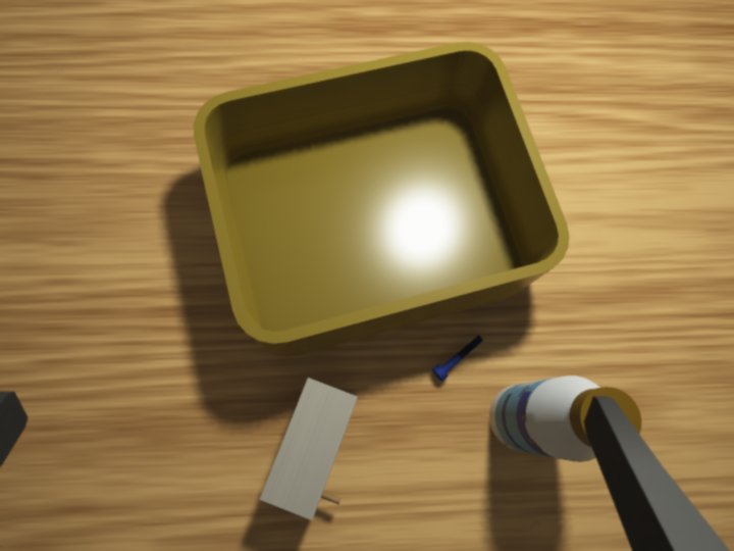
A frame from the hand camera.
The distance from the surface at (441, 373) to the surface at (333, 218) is 14 centimetres.
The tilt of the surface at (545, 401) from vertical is 21°.
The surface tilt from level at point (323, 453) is 0°.
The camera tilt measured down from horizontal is 75°.
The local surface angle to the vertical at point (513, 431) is 0°.
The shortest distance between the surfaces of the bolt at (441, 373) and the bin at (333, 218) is 2 centimetres.
